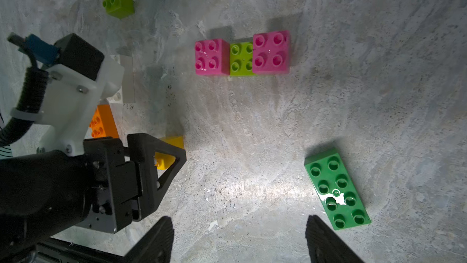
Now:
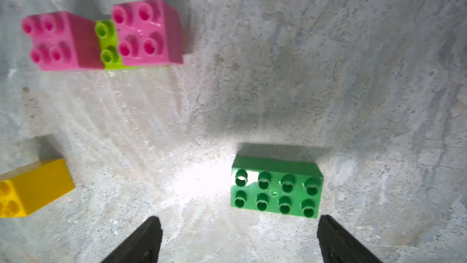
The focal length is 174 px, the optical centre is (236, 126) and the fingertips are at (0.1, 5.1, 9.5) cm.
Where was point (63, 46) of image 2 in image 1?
[215, 59]
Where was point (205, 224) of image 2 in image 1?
[282, 204]
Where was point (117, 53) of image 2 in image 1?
[242, 64]
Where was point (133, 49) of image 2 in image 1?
[264, 62]
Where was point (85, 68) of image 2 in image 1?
[223, 73]
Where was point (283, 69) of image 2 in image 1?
[370, 80]
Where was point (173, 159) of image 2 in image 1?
[264, 146]
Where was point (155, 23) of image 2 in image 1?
[282, 45]
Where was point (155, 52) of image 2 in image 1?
[280, 64]
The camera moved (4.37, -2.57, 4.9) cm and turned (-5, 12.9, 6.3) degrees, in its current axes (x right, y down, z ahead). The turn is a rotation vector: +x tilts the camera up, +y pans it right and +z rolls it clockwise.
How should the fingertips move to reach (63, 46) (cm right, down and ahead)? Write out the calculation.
Match in image 1: (215, 59)
Lens distortion: small
Without the rotation = (215, 59) rotated by (5, -12.9, -6.3) degrees = (163, 41)
Shift in x = 163 - 63 = 100 px
Pixels from centre = 163 - 236 = -73 px
Depth = (focal length * move right - pixels from centre * move ahead) / shift = (174 * 4.37 - (-73) * 4.9) / 100 = (760.38 - (-357.7)) / 100 = 1118.08 / 100 = 11.2 cm
Right of the camera ~ -11.2 cm
Down from the camera ~ -4.8 cm
Offset = (right, down, depth) - fingertips = (-11.2, -4.8, 11.2) - (0.1, 5.1, 9.5) = (-11.3, -9.9, 1.7) cm
Is that point where the fingertips would close? no
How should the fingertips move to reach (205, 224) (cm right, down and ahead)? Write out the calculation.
Match in image 1: (282, 204)
Lens distortion: small
Without the rotation = (282, 204) rotated by (5, -12.9, -6.3) degrees = (248, 181)
Shift in x = 248 - 205 = 43 px
Pixels from centre = 248 - 236 = 12 px
Depth = (focal length * move right - pixels from centre * move ahead) / shift = (174 * 4.37 - 12 * 4.9) / 43 = (760.38 - 58.8) / 43 = 701.58 / 43 = 16.3 cm
Right of the camera ~ -2.9 cm
Down from the camera ~ 8.6 cm
Offset = (right, down, depth) - fingertips = (-2.9, 8.6, 16.3) - (0.1, 5.1, 9.5) = (-3.0, 3.5, 6.8) cm
Is that point where the fingertips would close? no
